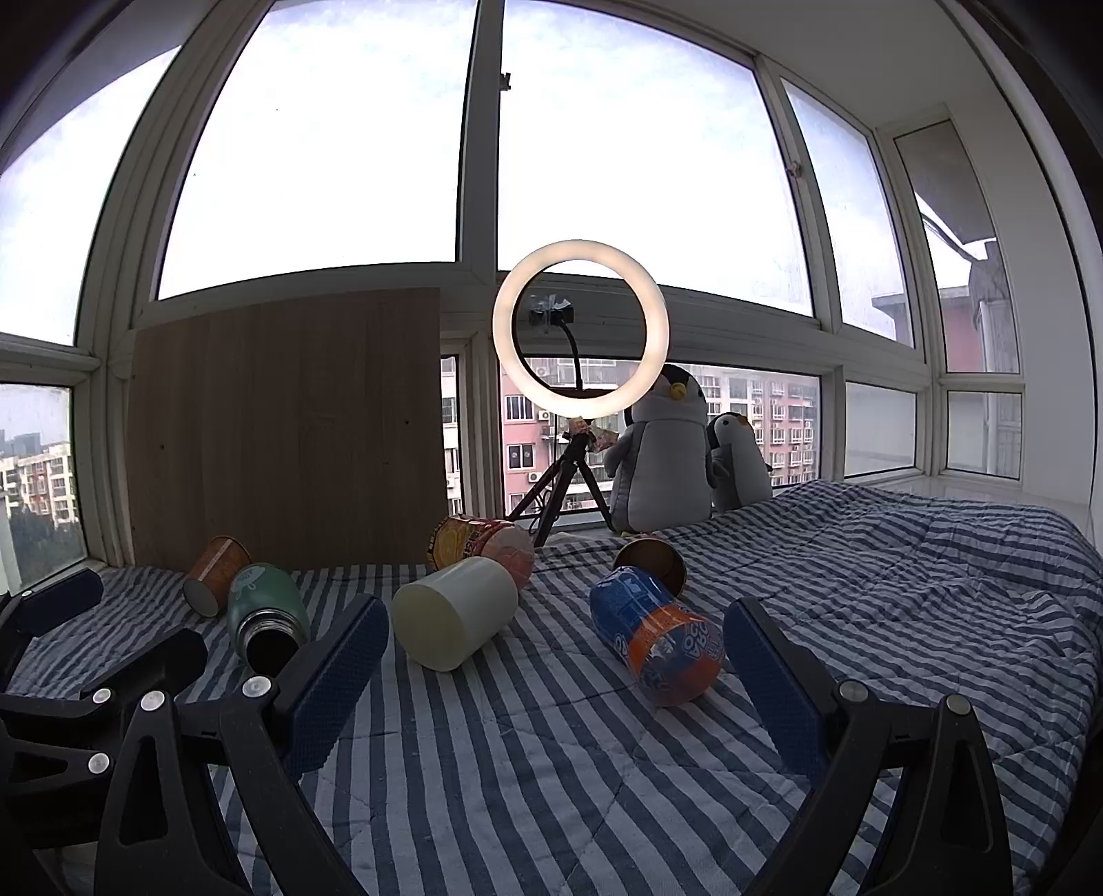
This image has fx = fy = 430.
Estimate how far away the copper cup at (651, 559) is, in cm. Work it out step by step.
Physical size: about 6.9 cm
Edge pixels: (624, 546), (686, 577)
Apparent size = sqrt((686 - 624)^2 + (577 - 546)^2) = 69 px
Distance from the camera = focal length * physical size / apparent size = 430 * 6.9 / 69 = 43.0 cm
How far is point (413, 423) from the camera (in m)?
0.573
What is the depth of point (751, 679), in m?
0.087
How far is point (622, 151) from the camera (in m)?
0.721
